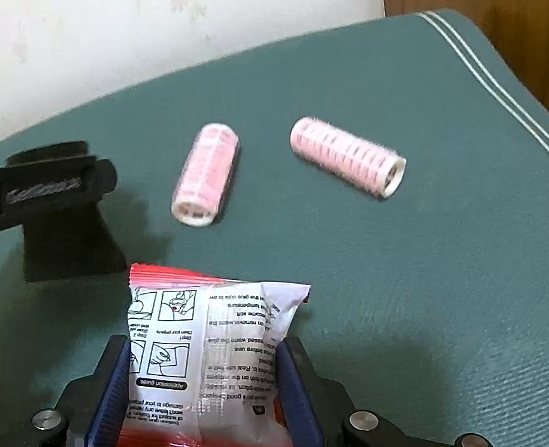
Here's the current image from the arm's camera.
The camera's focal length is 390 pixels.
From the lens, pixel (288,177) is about 244 millimeters away.
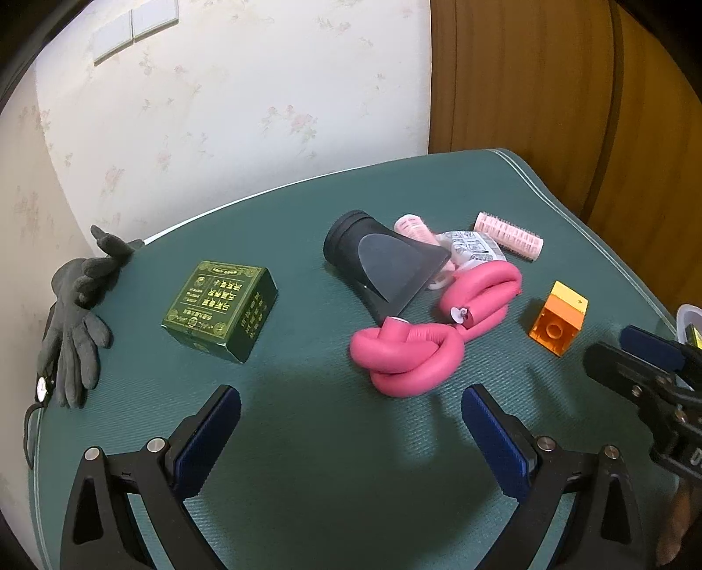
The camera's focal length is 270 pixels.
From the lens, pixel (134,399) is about 152 millimeters away.
